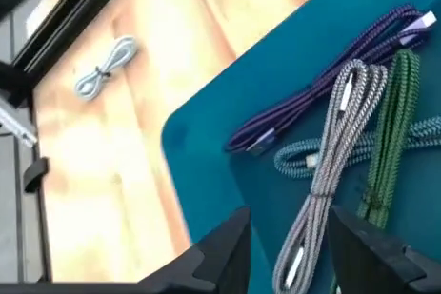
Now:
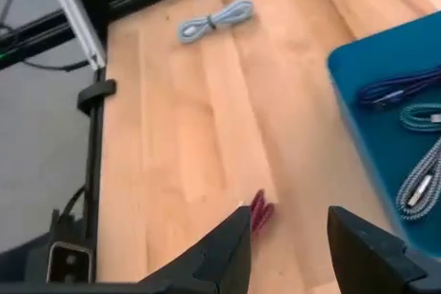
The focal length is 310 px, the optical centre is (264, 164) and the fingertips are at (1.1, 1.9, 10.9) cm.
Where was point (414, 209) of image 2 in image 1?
[290, 293]
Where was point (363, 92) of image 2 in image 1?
[234, 140]
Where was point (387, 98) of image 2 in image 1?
[259, 141]
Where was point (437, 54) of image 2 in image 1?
[311, 63]
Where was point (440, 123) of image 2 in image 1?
[314, 167]
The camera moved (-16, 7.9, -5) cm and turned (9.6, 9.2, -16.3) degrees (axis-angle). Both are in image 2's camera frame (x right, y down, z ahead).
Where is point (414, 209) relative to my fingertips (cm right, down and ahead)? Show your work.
Match in image 1: (290, 293)
Lens distortion: small
With the camera's turn undone = (290, 293) rotated by (-9.6, -9.2, 16.3) degrees = (192, 355)
Shift in x = 192 − 414 = -222 px
Pixels from centre = 192 − 264 = -72 px
Depth = (focal length × move right − pixels from centre × move ahead) ÷ shift = (310 × (-16) − (-72) × (-5)) ÷ (-222) = (-4960 − 360) ÷ (-222) = -5320 ÷ (-222) = 24.0 cm
Right of the camera = (x − centre x) × depth ÷ focal length = (414 − 264) × 24.0 ÷ 310 = 11.6 cm
Down from the camera = (y − centre y) × depth ÷ focal length = (209 − 164) × 24.0 ÷ 310 = 3.5 cm
Offset = (right, down, depth) − fingertips = (11.6, 3.5, 24.0) − (1.1, 1.9, 10.9) = (10.5, 1.6, 13.1) cm
Between the fingers? no
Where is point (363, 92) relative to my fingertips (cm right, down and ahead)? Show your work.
Match in image 1: (234, 140)
Lens distortion: small
With the camera's turn undone = (234, 140) rotated by (-9.6, -9.2, 16.3) degrees = (184, 177)
Shift in x = 184 − 363 = -179 px
Pixels from centre = 184 − 264 = -80 px
Depth = (focal length × move right − pixels from centre × move ahead) ÷ shift = (310 × (-16) − (-80) × (-5)) ÷ (-179) = (-4960 − 400) ÷ (-179) = -5360 ÷ (-179) = 29.9 cm
Right of the camera = (x − centre x) × depth ÷ focal length = (363 − 264) × 29.9 ÷ 310 = 9.5 cm
Down from the camera = (y − centre y) × depth ÷ focal length = (92 − 164) × 29.9 ÷ 310 = -6.9 cm
Offset = (right, down, depth) − fingertips = (9.5, -6.9, 29.9) − (1.1, 1.9, 10.9) = (8.4, -8.8, 19.0) cm
Between the fingers? no
